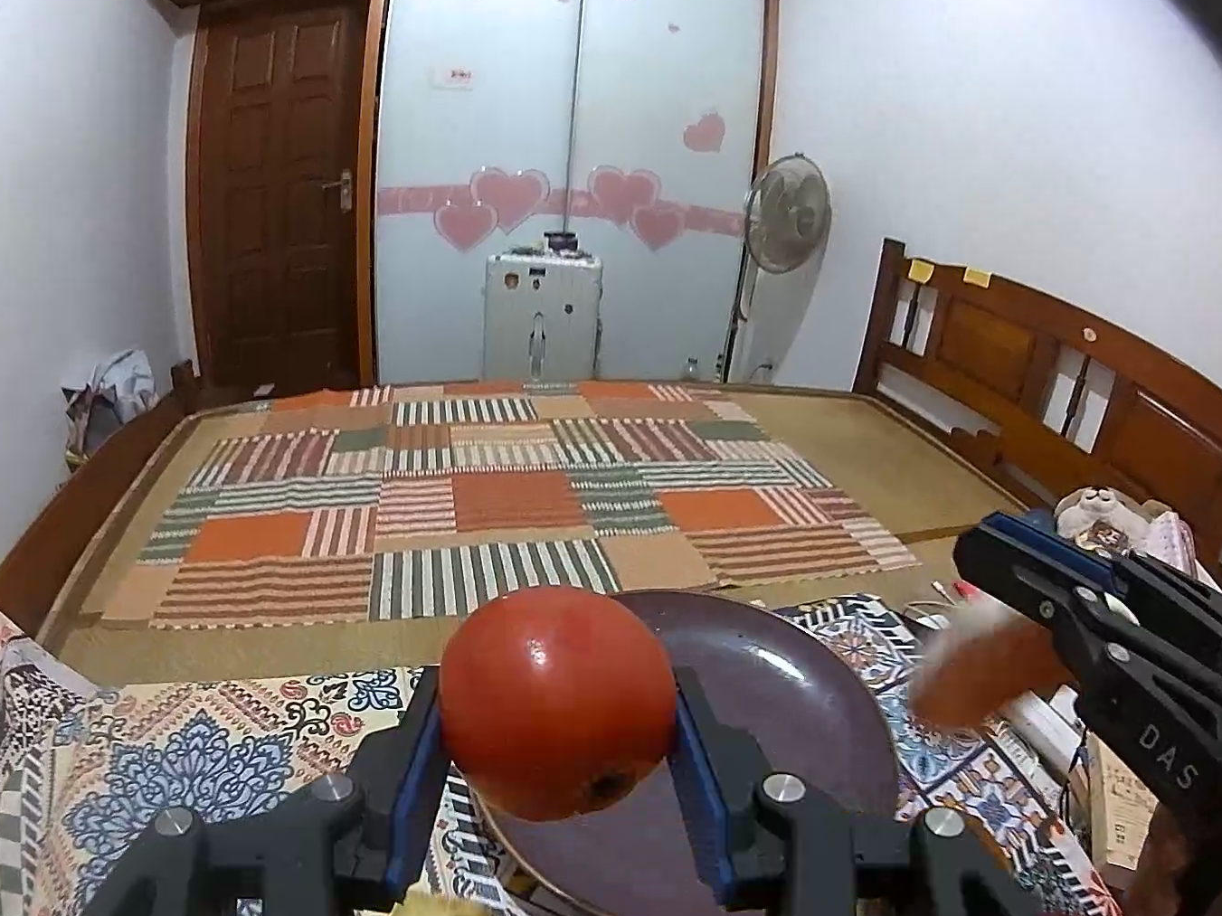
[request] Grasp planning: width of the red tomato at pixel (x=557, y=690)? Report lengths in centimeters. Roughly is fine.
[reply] It measures about 4 cm.
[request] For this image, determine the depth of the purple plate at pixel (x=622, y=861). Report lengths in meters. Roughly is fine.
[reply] It's about 0.19 m away.
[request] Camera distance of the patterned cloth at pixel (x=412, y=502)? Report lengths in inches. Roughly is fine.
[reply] That's 31 in.
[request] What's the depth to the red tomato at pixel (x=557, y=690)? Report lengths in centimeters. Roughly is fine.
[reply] 9 cm, roughly.
